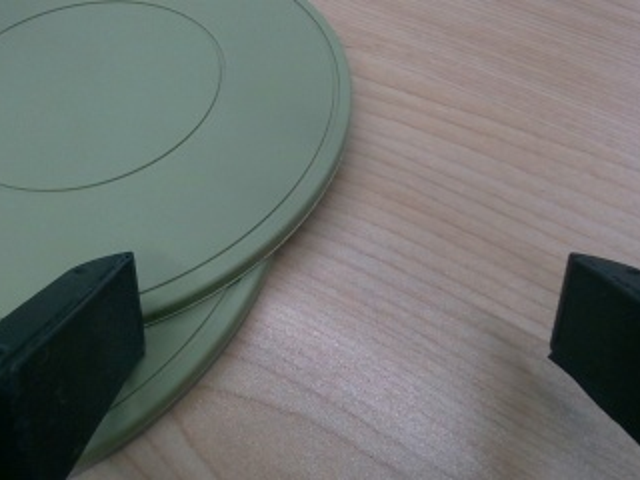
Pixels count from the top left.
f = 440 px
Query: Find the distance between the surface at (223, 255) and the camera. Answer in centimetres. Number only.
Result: 10.7
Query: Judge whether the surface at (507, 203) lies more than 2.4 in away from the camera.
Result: Yes.
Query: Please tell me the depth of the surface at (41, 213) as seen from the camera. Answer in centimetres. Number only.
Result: 10.8
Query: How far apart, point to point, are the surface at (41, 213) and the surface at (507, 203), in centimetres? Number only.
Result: 12.8
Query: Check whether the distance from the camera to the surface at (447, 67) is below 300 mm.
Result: Yes.
